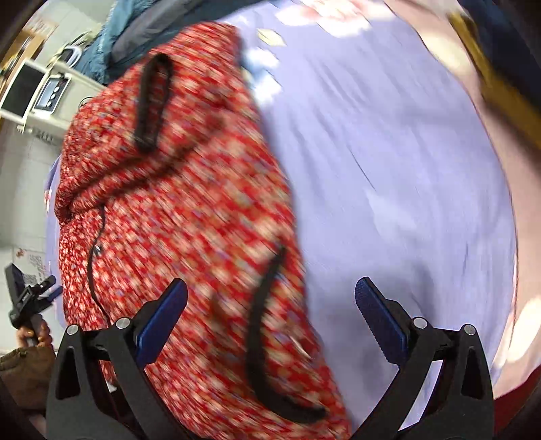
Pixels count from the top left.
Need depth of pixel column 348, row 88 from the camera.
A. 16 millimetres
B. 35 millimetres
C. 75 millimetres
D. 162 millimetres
D
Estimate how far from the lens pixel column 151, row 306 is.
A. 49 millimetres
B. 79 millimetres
B
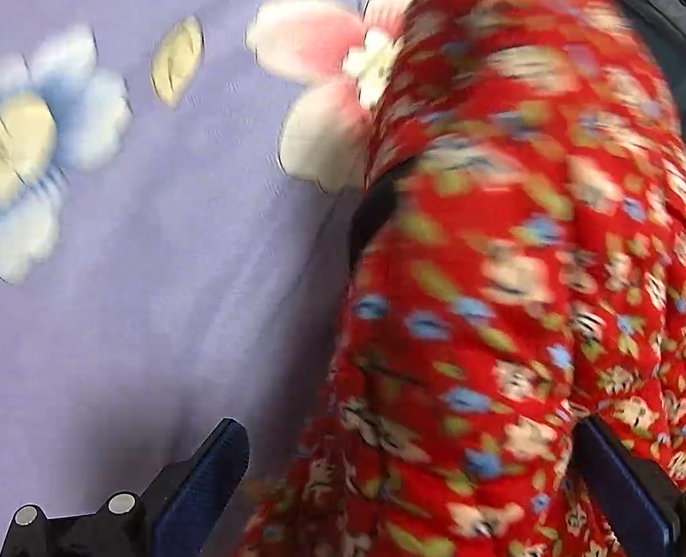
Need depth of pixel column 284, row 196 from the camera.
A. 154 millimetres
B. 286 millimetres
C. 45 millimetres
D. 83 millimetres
A
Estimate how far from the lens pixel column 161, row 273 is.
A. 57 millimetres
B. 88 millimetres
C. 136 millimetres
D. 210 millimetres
C
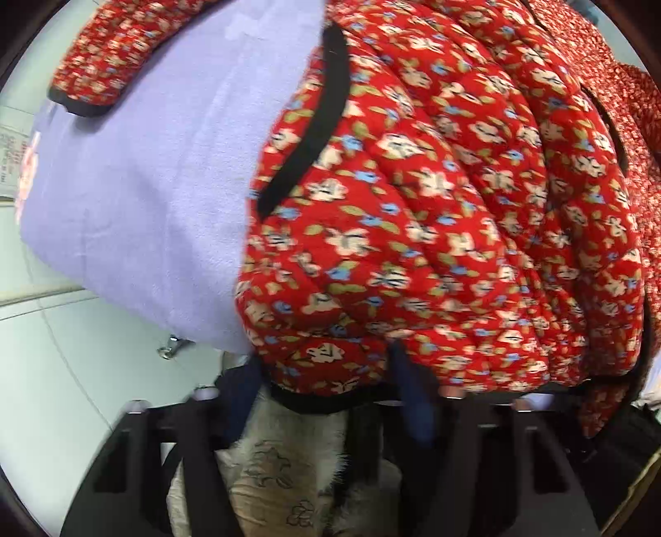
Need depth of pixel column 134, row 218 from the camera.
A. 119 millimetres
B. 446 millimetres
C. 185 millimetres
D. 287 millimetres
A
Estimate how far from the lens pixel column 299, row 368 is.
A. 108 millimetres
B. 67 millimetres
A
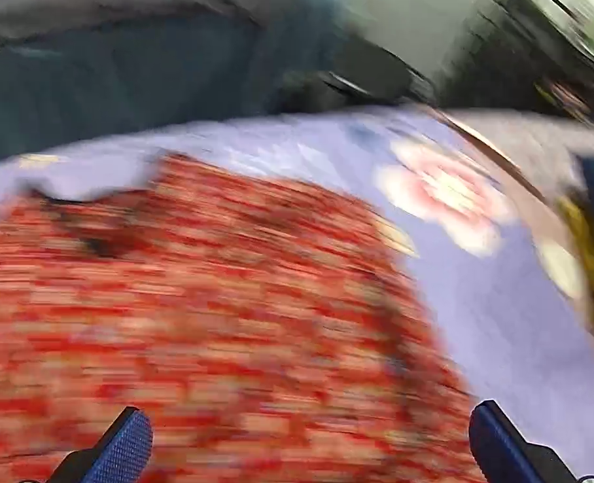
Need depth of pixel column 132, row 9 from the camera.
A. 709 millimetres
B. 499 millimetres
B
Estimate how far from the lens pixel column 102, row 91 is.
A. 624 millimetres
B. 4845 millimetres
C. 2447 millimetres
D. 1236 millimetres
A
